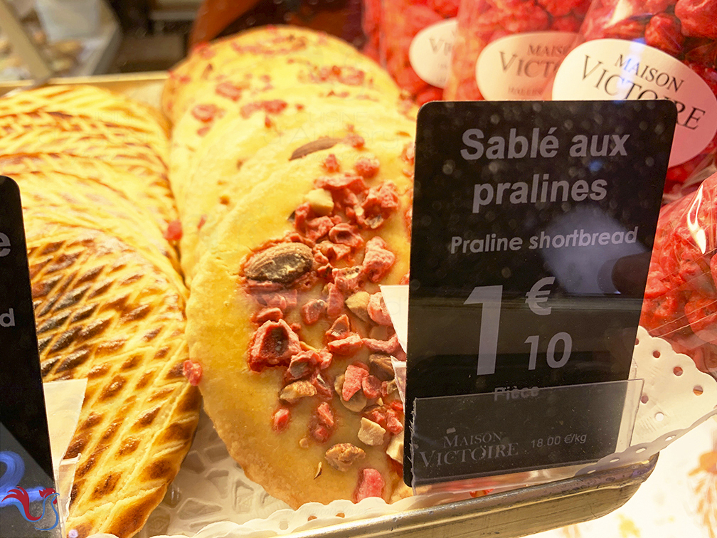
Input: From where this photo was taken, how far away is the round shortbread biscuit near (259, 382) (cm)? Number only.
Output: 18.7
Input: I'm trying to tell which is farther from the camera, the shortbread stack near (295, 257) or the black price tag near (530, 270).
Output: shortbread stack
Input: From where this photo was taken, how far away is the white oval label on bag near (521, 65) (cm)? Number only.
Output: 23.9
Input: Is the surface at (415, 378) nearer to the camera than the surface at (346, 270), or the other way round?
Output: surface at (415, 378)
